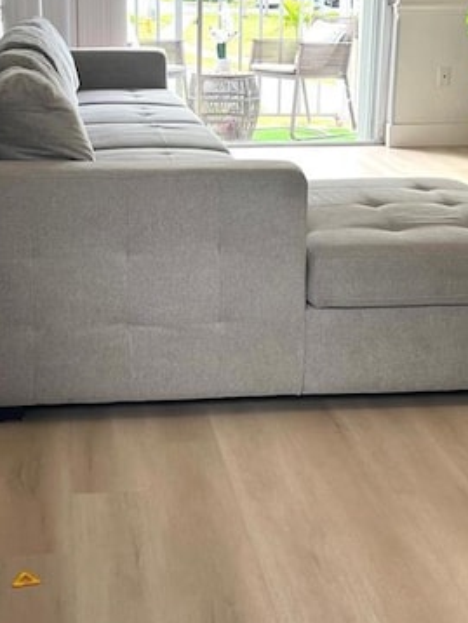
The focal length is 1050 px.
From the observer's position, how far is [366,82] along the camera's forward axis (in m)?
6.34

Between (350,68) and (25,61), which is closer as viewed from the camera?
(25,61)

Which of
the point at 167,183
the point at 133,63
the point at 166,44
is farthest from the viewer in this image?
the point at 166,44

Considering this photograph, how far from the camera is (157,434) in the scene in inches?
99.6

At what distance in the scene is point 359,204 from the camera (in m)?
3.02

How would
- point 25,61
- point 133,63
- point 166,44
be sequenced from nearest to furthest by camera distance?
point 25,61 → point 133,63 → point 166,44

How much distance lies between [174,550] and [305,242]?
2.87 feet

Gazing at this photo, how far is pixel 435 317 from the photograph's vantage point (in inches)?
106

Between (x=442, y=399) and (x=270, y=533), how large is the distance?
0.86 metres

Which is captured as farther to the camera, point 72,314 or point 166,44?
point 166,44

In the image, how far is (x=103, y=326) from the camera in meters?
2.54

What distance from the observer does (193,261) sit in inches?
99.2

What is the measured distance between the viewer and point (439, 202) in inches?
121

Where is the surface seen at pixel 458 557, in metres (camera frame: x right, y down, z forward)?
(0.43, 0.47, 2.05)

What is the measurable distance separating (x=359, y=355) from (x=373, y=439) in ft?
0.79

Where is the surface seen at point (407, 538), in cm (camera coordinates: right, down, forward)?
(34, 45, 211)

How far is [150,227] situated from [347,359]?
62cm

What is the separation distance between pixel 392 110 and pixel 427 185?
3.05 meters

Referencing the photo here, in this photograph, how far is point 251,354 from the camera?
8.64 ft

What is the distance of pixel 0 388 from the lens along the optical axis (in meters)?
2.53

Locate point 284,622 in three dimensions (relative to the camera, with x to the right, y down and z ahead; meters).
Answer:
(0.09, 0.53, 1.84)

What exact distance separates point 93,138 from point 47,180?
116 centimetres

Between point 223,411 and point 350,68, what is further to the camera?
point 350,68
